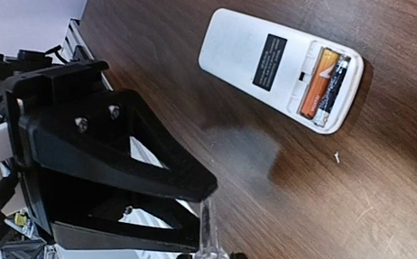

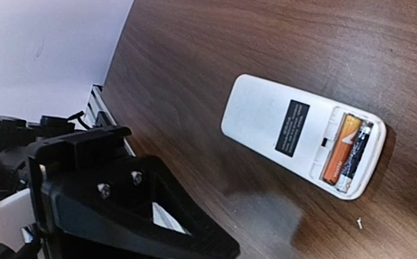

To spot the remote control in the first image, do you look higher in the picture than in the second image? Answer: yes
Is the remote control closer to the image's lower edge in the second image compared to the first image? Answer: yes
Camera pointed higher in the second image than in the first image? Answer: yes
